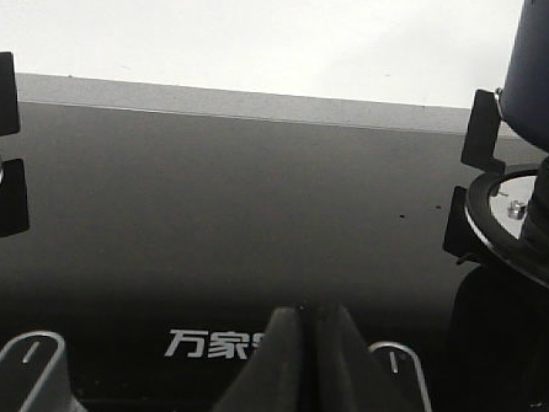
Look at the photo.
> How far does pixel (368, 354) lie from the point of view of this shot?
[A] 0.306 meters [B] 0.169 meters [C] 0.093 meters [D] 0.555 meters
C
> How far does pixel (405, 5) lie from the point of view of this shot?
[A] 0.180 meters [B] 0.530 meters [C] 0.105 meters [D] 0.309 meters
B
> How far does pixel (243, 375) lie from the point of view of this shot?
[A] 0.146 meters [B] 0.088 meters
B
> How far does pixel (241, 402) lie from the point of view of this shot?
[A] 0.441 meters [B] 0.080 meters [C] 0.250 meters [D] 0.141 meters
B
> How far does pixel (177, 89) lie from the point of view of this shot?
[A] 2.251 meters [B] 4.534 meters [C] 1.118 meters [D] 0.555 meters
D
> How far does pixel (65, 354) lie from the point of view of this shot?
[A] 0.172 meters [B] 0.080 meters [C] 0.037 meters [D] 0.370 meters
A
